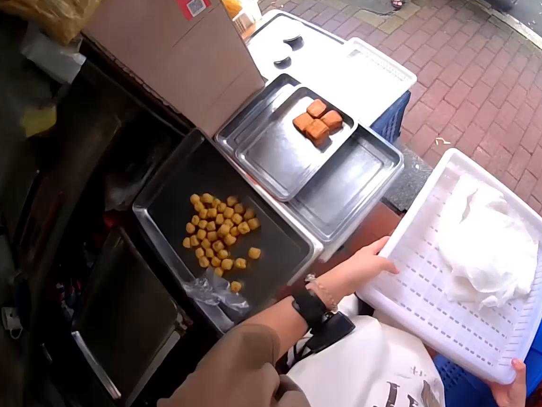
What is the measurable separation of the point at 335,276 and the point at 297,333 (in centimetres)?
9.8

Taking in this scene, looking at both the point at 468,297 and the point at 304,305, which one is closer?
the point at 304,305

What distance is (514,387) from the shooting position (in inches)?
11.52

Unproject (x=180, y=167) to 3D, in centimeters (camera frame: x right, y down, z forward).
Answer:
(-33.1, -13.0, 101.6)

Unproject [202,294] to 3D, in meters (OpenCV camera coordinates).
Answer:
(-0.216, 0.273, 0.844)

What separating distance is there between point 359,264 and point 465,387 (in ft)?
2.68

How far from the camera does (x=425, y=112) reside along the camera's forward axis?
4.936 feet

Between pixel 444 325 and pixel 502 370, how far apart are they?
6.09 inches

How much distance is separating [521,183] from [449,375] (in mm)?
1236

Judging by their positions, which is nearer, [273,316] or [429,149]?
[273,316]

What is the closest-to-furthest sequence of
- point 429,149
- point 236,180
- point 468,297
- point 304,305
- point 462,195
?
point 304,305, point 468,297, point 462,195, point 236,180, point 429,149

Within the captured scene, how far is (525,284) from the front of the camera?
0.39 meters

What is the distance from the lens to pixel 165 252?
0.98 metres

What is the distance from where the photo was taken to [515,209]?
1.481 feet

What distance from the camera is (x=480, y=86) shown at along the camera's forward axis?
1.45 meters

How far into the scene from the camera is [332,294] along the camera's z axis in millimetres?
385

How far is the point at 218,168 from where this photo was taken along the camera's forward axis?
977 mm

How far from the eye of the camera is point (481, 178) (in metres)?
0.48

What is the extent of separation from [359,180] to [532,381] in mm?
851

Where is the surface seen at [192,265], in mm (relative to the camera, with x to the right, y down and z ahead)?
(-272, 205, 951)

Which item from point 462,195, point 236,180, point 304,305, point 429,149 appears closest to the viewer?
point 304,305

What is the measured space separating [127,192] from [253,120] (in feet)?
1.84
